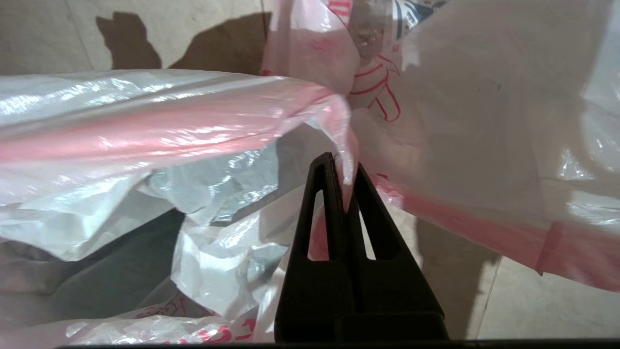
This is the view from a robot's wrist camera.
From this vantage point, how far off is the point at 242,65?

~371 millimetres

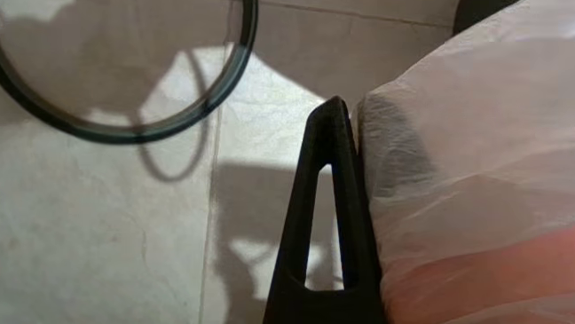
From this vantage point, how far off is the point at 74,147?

~575 millimetres

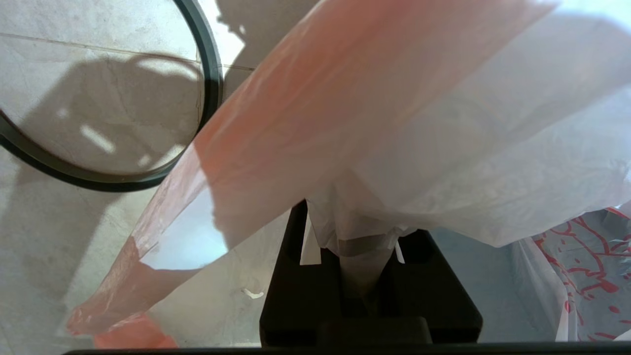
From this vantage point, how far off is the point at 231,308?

~456 millimetres

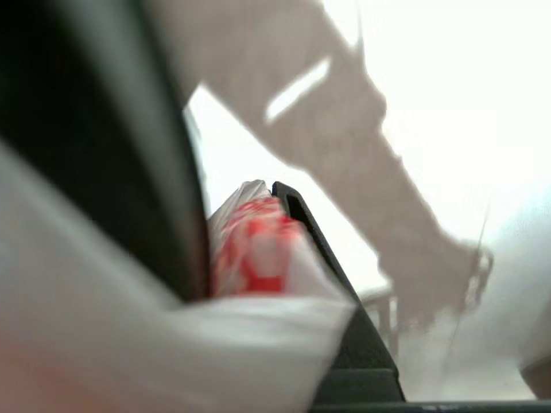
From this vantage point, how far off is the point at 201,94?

~324 millimetres

